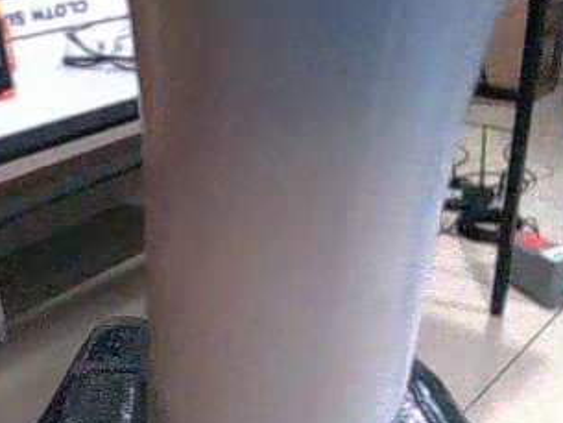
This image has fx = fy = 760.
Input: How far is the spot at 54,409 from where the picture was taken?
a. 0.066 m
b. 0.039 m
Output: a
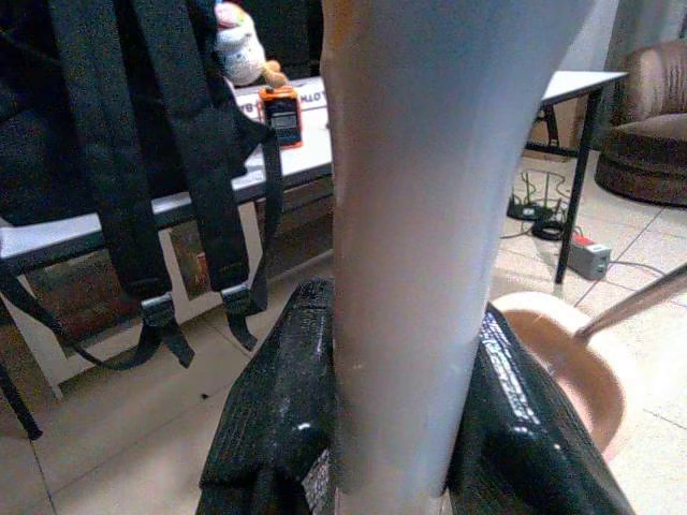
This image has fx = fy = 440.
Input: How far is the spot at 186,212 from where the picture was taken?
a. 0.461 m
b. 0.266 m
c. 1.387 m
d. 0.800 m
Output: a
